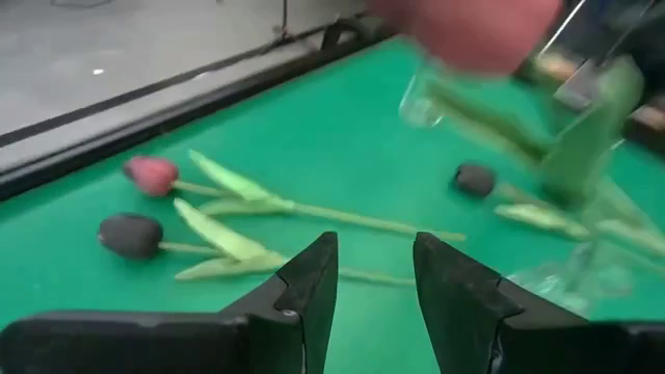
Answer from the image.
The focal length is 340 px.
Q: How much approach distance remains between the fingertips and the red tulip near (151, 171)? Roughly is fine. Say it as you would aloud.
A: one hundred eighty-nine millimetres
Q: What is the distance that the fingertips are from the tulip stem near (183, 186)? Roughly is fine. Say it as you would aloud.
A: two hundred sixty-eight millimetres
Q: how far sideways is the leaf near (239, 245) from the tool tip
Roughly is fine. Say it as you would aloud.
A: left by ninety millimetres
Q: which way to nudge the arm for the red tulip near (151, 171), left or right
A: left
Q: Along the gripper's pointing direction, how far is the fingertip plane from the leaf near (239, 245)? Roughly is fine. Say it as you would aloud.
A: one hundred forty-nine millimetres
